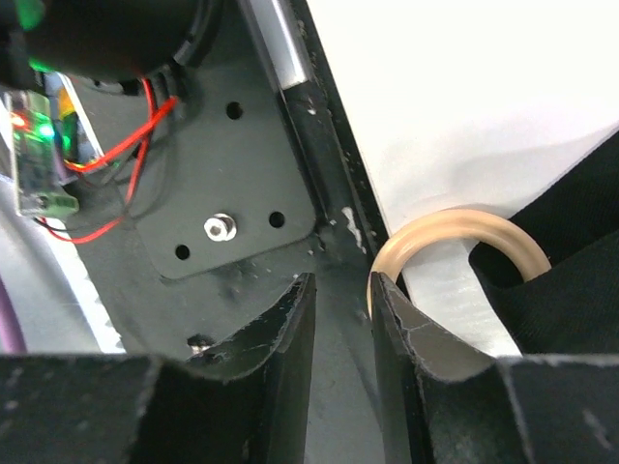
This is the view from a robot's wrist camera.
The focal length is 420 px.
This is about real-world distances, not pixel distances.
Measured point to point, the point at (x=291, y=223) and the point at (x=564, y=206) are four inches apart.
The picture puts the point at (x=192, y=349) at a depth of seven inches.
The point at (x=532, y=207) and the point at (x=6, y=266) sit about nine inches from each other.
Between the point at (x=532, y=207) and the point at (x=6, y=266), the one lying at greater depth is the point at (x=6, y=266).
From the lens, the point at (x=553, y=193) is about five inches away.
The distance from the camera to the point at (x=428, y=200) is six inches.
